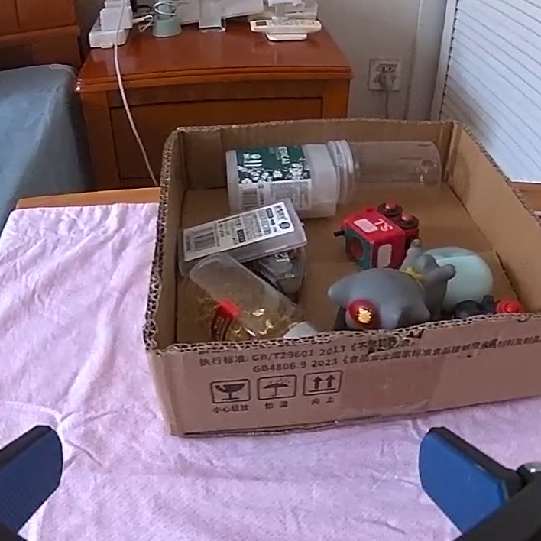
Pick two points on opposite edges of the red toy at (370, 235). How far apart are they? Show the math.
Physical size ≈ 5.6 cm
Edge pixels: (341, 236), (418, 235)
Size in pixels = √((418 - 341)² + (236 - 235)²) = 77 px
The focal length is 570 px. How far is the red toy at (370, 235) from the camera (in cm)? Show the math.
Distance = focal length × physical size / size in pixels = 570 × 5.6 / 77 = 41.5 cm
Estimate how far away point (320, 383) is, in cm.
29.3
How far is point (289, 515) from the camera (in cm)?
28.5
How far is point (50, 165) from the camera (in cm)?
81.2
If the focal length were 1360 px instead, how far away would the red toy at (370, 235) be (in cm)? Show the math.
Distance = focal length × physical size / size in pixels = 1360 × 5.6 / 77 = 98.9 cm
